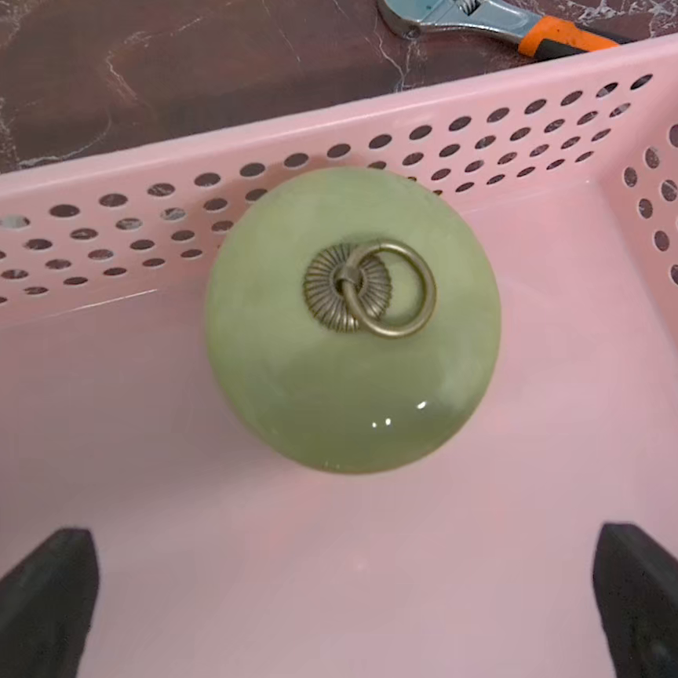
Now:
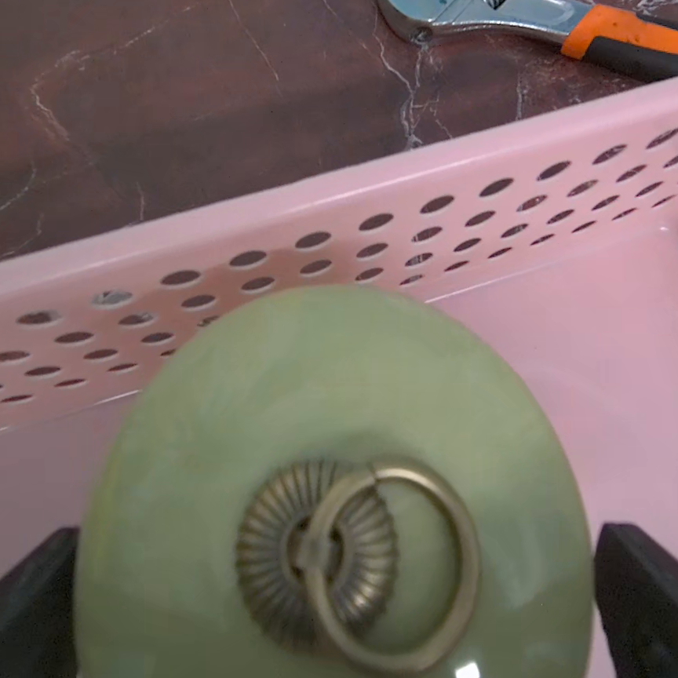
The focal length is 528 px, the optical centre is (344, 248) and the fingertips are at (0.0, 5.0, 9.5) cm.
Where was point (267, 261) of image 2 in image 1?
[308, 164]
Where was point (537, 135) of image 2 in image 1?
[483, 86]
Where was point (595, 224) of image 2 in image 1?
[535, 169]
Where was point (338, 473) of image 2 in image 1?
[357, 246]
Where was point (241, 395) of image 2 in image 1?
[301, 216]
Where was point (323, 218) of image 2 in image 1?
[345, 133]
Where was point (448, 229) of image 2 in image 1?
[428, 157]
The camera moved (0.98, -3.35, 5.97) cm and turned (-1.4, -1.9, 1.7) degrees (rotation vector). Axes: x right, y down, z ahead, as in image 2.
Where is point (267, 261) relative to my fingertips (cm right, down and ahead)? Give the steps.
In image 1: (308, 164)
Lens distortion: small
Corrected for the turn = (308, 164) rotated by (1.4, 1.9, -1.7) degrees = (323, 152)
Shift in y = 152 − 261 = -109 px
Pixels from centre = 152 − 248 = -96 px
Depth = (focal length × move down − pixels from centre × move ahead) / shift = (528 × (-3.35) − (-96) × 5.97) / (-109) = (-1768.8 − (-573.12)) / (-109) = -1195.68 / (-109) = 11.0 cm
Right of the camera = (x − centre x) × depth / focal length = (267 − 344) × 11.0 / 528 = -1.6 cm
Down from the camera = (y − centre y) × depth / focal length = (261 − 248) × 11.0 / 528 = 0.3 cm
Offset = (right, down, depth) − fingertips = (-1.6, 0.3, 11.0) − (0.0, 5.0, 9.5) = (-1.6, -4.7, 1.5) cm
Between the fingers? no
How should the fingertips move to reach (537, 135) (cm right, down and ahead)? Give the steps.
In image 1: (483, 86)
Lens distortion: small, but non-square pixels can throw off triangulation
Estimated depth ≈ 11.2 cm
Right of the camera = (x − centre x) × depth / focal length = (537 − 344) × 11.2 / 528 = 4.1 cm
Down from the camera = (y − centre y) × depth / focal length = (135 − 248) × 11.2 / 528 = -2.4 cm
Offset = (right, down, depth) − fingertips = (4.1, -2.4, 11.2) − (0.0, 5.0, 9.5) = (4.1, -7.4, 1.7) cm
Between the fingers? no
